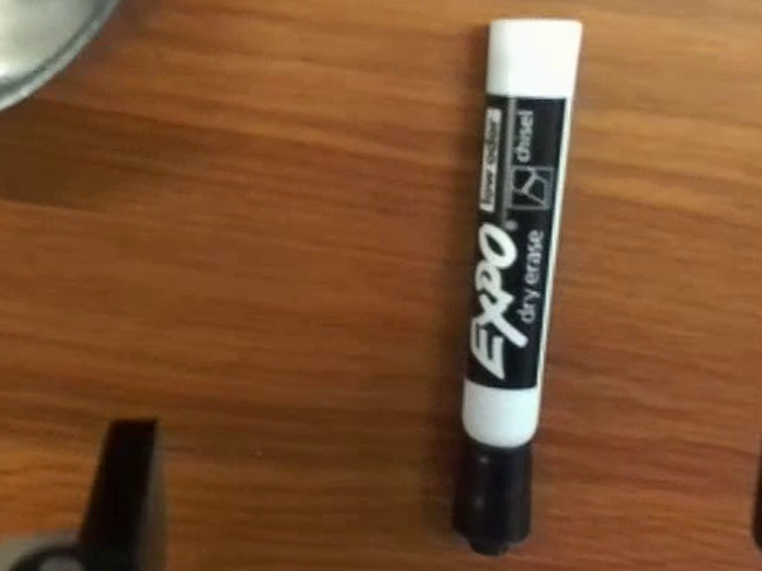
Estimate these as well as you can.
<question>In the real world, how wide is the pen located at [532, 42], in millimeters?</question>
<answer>17 millimeters</answer>
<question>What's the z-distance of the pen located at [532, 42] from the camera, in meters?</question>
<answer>0.229 meters</answer>
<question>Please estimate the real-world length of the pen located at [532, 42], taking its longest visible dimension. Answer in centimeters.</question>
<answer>12.1 centimeters</answer>
